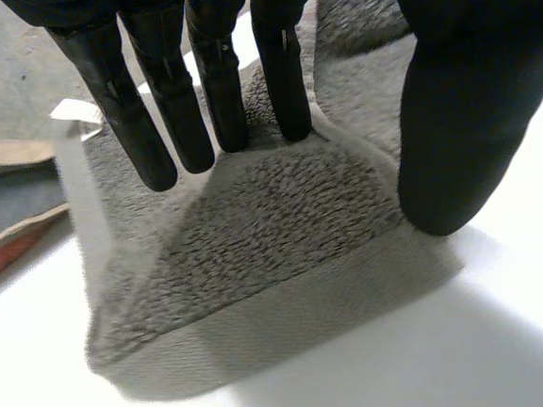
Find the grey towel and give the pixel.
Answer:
(275,230)

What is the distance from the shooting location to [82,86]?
1.972 feet

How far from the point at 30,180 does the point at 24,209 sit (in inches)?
1.00

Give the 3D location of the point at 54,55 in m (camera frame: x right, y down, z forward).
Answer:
(-0.332, -0.227, 0.571)

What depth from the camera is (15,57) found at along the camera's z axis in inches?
21.67

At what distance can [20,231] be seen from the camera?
23.2 cm

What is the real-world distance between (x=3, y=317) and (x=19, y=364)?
1.77 inches

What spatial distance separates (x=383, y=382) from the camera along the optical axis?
5.47 inches

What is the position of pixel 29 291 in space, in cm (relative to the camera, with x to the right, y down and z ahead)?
(-15.1, 5.5, 22.9)

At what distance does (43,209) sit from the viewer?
240 mm

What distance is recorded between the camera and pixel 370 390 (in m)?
0.138

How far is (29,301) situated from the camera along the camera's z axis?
0.726 feet

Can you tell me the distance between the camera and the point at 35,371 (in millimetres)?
182
